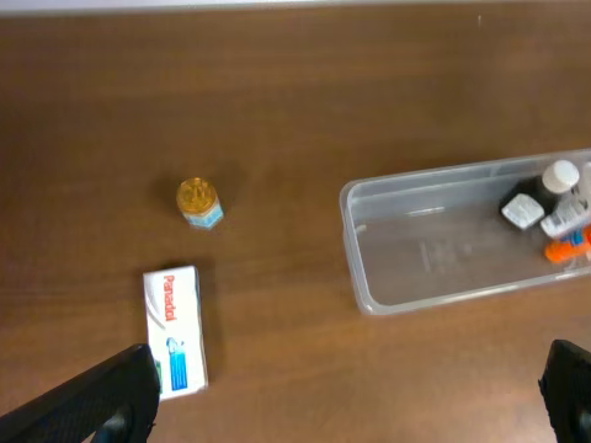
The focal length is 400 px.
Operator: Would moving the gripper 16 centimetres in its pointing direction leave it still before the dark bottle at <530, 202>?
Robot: yes
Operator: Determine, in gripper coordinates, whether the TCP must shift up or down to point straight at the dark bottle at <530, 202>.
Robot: down
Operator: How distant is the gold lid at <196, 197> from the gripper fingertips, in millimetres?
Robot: 368 millimetres
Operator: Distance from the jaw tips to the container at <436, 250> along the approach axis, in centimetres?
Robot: 35.1 centimetres
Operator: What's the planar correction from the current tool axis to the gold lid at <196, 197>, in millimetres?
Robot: 166 millimetres left and 89 millimetres down
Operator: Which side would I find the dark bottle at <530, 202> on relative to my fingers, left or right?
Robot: right
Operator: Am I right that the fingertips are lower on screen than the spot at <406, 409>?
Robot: no
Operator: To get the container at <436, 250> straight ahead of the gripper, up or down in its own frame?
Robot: down
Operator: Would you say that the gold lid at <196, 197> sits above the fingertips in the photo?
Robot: yes
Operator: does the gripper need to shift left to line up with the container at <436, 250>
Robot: no
